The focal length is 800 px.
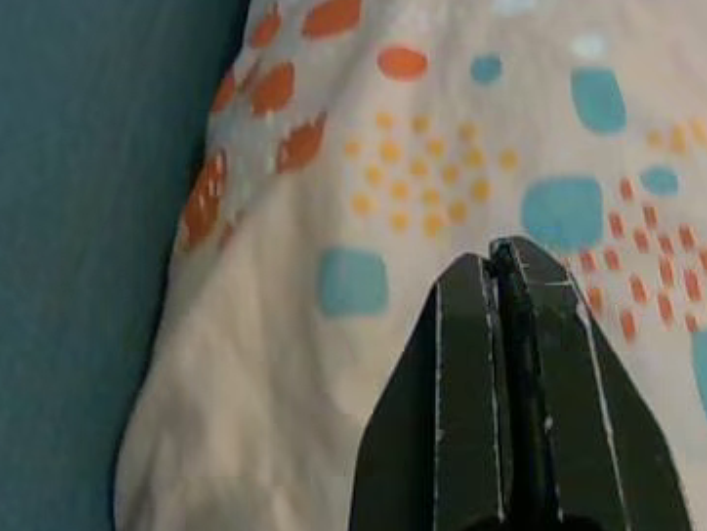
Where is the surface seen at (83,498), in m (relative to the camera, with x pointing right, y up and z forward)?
(-0.083, -0.072, 0.269)

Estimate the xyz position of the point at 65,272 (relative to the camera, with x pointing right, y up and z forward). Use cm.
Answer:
(-9.1, -0.2, 27.0)

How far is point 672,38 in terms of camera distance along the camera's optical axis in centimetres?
26.1

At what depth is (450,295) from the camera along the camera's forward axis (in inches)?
3.56

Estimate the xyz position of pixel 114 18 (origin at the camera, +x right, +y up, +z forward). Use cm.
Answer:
(-9.4, 9.8, 32.2)

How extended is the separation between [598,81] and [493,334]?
19.6 centimetres

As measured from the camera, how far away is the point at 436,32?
11.46 inches

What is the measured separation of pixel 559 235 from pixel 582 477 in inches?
6.69

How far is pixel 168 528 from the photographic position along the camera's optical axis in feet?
0.76

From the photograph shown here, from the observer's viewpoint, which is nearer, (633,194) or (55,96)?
(633,194)

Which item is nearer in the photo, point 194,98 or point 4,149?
point 4,149

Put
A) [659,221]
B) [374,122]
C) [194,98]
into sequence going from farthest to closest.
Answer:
1. [194,98]
2. [374,122]
3. [659,221]

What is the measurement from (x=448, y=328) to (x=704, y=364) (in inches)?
5.63

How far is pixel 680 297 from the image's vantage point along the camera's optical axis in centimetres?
21.2

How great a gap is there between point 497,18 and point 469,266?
8.38 inches

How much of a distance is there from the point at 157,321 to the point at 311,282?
0.373ft

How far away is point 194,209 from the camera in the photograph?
320mm

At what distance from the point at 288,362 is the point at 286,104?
11.1cm

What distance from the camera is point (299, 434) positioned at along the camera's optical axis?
22.5 centimetres

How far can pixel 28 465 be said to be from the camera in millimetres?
242

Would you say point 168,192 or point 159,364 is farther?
point 168,192

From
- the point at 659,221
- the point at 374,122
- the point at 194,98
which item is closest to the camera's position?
the point at 659,221

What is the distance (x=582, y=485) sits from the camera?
0.07m
